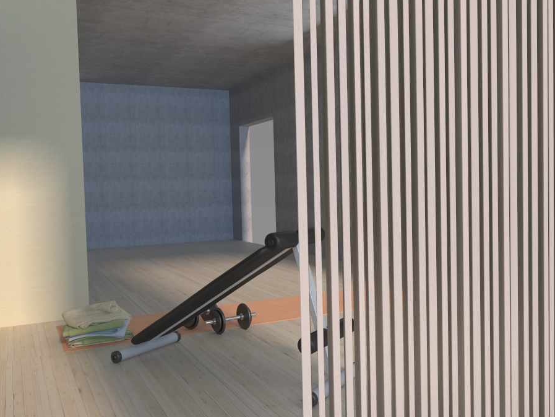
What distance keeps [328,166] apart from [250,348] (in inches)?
95.9

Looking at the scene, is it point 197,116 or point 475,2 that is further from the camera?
point 197,116

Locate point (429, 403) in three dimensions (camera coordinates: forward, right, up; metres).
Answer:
(1.14, 0.32, -0.41)

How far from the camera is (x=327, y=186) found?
102cm

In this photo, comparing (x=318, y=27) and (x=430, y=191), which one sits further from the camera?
(x=318, y=27)

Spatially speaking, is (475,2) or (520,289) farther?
(520,289)

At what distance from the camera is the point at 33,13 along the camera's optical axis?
400 cm

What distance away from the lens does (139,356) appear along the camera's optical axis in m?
3.17

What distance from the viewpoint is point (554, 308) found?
4.26 ft

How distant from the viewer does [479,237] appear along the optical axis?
120cm

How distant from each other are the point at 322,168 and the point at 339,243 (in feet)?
3.40

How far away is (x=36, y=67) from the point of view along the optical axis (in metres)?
4.02

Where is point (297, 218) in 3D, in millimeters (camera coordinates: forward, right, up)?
(7959, 288, -144)

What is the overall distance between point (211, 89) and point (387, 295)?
30.9ft

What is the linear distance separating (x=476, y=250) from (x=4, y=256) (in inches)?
145

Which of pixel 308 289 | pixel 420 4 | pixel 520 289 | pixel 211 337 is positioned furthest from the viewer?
pixel 211 337

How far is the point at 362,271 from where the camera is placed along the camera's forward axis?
104cm

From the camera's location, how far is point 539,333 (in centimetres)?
128

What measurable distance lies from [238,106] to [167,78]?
1.42 metres

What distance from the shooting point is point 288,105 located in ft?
26.5

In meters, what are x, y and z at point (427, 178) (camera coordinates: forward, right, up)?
(1.11, 0.30, 0.06)

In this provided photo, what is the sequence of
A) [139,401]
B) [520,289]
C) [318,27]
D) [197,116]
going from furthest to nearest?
[197,116] → [318,27] → [139,401] → [520,289]

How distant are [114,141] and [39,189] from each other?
5.51m
